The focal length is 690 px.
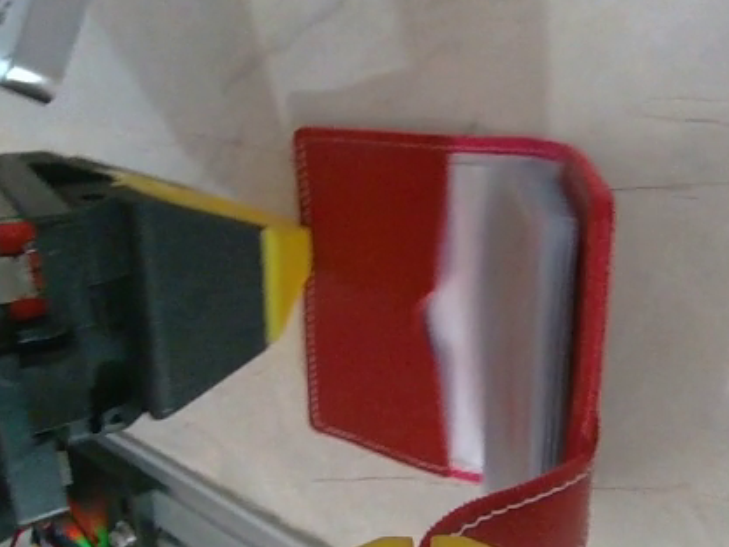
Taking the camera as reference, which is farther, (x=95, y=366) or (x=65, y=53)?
(x=95, y=366)

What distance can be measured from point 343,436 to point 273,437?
40mm

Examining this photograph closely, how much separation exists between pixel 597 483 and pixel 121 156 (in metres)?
0.214

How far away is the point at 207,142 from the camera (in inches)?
9.72

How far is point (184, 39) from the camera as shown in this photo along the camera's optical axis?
240 millimetres

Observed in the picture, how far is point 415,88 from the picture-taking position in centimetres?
18.8

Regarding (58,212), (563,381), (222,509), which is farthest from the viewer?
(222,509)

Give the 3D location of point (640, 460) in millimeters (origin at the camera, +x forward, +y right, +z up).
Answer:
(173, 72, -49)

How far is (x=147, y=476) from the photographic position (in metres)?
0.340

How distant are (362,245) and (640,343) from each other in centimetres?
8.5

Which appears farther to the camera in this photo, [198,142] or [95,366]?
[198,142]

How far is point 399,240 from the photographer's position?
0.198 metres

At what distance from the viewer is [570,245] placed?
160 mm

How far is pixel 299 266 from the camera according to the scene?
211 mm

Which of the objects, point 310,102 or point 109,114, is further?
point 109,114

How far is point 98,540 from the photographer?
37.9 cm

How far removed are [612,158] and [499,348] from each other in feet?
0.187

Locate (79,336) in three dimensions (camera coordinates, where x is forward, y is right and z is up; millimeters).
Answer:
(144, -58, -13)

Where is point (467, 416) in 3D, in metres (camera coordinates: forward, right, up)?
(0.199, 0.030, -0.042)

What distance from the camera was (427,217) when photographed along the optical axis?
0.190m

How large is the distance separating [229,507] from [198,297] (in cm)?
15.6

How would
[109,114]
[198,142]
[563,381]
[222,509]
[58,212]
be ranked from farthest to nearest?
[222,509] → [109,114] → [198,142] → [563,381] → [58,212]
